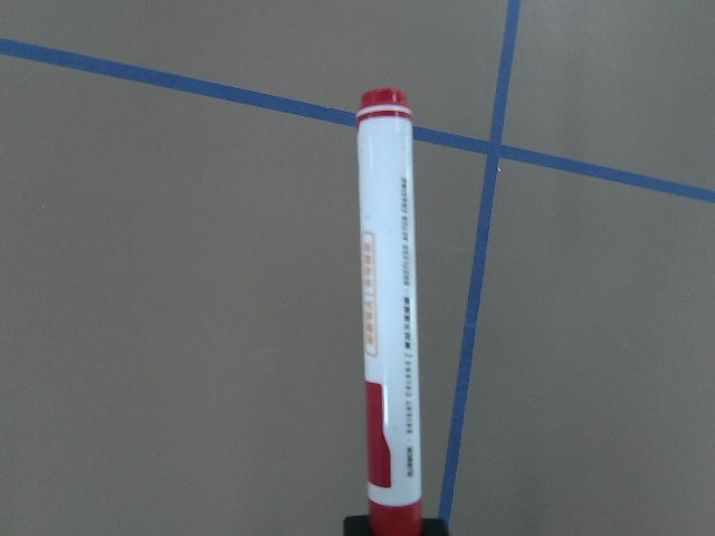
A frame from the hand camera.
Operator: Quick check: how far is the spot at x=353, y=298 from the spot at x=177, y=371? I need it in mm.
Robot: 133 millimeters.
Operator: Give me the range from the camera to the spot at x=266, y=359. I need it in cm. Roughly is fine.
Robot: 37 centimeters.
